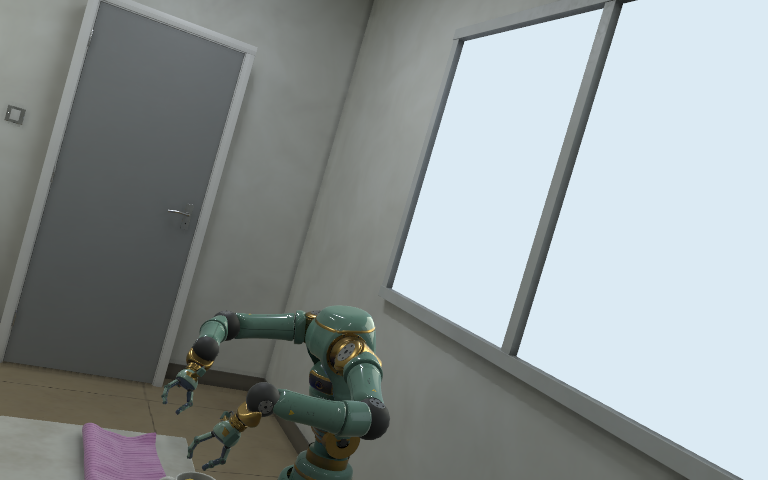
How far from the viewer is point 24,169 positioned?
12.113ft

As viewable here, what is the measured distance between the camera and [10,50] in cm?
358.4

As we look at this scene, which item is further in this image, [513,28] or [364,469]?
[364,469]

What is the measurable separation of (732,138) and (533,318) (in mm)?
789

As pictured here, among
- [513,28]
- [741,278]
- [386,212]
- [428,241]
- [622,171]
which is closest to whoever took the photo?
[741,278]

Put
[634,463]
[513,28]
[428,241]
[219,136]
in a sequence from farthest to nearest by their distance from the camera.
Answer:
[219,136] → [428,241] → [513,28] → [634,463]

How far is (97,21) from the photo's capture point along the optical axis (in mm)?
3575

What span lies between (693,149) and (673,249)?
26.1 centimetres

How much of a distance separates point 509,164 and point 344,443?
1170 mm

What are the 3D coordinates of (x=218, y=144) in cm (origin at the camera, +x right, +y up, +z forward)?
(-95.1, 54.9, 390.8)

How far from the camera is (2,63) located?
357.9cm

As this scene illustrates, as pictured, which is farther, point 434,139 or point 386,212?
point 386,212

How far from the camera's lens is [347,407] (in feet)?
4.585

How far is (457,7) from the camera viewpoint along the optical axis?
318.4 cm

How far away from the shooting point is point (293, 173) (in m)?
4.271

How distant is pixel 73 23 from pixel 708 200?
3371mm

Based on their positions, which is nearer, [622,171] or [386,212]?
[622,171]

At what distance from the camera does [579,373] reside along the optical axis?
1.891 meters

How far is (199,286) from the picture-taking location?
415.0 cm

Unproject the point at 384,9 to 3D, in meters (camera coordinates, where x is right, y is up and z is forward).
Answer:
(0.003, 1.386, 4.088)

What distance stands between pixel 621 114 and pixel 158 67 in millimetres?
2655

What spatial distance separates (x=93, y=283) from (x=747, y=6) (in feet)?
11.013

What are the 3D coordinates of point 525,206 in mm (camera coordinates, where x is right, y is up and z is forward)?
(481, 114, 2309)
